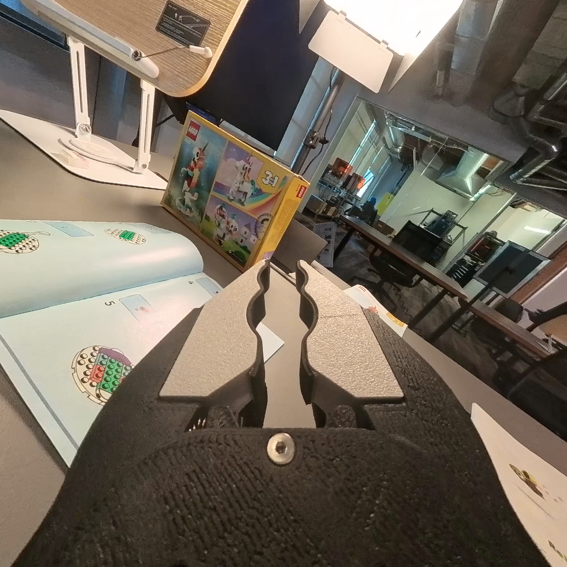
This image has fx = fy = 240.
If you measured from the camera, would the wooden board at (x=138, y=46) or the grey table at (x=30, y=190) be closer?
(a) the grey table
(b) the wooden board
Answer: a
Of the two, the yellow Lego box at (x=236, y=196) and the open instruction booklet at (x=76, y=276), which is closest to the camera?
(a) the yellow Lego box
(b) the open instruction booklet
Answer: b
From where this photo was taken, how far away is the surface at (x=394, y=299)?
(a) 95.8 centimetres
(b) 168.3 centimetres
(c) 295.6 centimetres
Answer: c
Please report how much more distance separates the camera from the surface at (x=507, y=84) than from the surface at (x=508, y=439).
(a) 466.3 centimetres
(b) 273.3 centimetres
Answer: b
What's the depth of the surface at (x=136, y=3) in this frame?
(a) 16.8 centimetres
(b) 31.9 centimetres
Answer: b
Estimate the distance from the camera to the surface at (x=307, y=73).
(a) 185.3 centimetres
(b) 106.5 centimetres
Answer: a
